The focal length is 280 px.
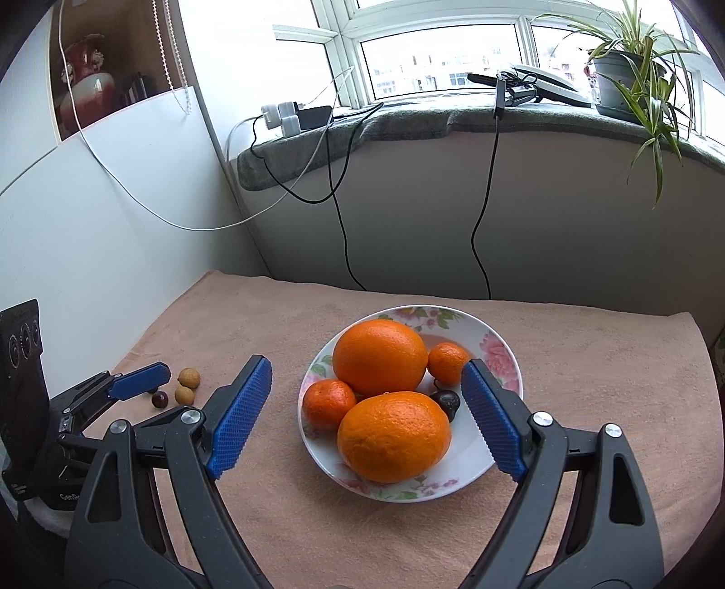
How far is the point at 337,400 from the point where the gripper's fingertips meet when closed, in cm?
7.3

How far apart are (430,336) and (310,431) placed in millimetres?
136

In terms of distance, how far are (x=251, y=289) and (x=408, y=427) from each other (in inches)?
14.28

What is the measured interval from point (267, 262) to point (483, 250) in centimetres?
49.4

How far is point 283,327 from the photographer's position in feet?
1.102

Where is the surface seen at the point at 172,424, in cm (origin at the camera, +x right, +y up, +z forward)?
(-5.8, -4.2, 6.2)

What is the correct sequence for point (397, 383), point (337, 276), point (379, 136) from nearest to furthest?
point (397, 383) → point (379, 136) → point (337, 276)

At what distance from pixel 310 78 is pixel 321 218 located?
2.339ft

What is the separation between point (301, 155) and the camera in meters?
0.422

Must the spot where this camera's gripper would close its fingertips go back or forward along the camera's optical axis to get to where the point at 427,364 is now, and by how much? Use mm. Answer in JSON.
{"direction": "forward", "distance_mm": 83}

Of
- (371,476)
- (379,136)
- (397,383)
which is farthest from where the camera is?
(379,136)

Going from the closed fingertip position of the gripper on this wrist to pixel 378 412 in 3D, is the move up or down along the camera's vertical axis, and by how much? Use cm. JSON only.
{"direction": "down", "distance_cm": 3.5}

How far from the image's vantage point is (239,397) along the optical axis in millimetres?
83

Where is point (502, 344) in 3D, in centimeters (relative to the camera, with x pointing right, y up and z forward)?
(11.4, -4.8, 20.7)

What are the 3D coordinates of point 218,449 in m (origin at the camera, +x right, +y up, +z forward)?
(-0.042, -0.047, 0.062)

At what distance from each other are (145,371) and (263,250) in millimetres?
498

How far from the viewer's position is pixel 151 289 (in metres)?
0.403

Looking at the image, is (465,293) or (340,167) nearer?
(340,167)

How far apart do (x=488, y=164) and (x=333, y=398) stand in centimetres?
33.0

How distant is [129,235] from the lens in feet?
1.148

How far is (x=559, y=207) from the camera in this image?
0.999ft

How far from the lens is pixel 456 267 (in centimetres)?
43.2

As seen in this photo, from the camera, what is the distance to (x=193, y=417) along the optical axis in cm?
6.8

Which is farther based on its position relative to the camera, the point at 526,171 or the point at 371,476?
the point at 526,171

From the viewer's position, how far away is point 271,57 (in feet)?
1.764

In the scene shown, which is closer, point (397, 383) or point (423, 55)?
point (397, 383)

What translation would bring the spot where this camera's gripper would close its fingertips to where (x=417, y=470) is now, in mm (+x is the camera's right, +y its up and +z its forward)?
(29, -69, 2)
